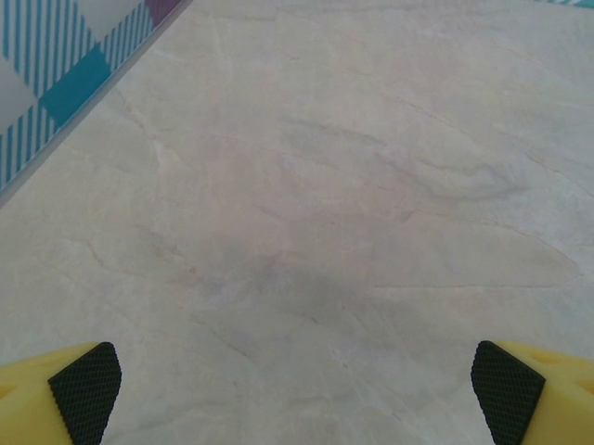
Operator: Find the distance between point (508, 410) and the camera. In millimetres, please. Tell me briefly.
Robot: Approximately 80 mm.
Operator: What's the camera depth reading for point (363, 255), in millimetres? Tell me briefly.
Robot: Around 216 mm.
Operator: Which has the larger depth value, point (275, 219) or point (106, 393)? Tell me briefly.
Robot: Point (275, 219).
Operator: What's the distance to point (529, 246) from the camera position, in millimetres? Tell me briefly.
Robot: About 216 mm from the camera.
